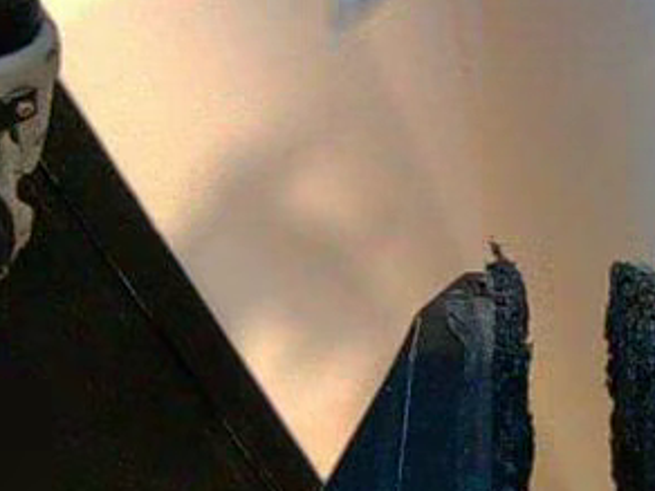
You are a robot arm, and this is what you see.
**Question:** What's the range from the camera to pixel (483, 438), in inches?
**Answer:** 3.0 in.

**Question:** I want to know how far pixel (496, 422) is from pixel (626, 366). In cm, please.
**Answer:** 2.1 cm.

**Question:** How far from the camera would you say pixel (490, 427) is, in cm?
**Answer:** 7.8 cm.

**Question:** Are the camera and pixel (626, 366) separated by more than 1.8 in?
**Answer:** Yes.

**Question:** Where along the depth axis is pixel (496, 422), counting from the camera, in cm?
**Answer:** 7.9 cm.

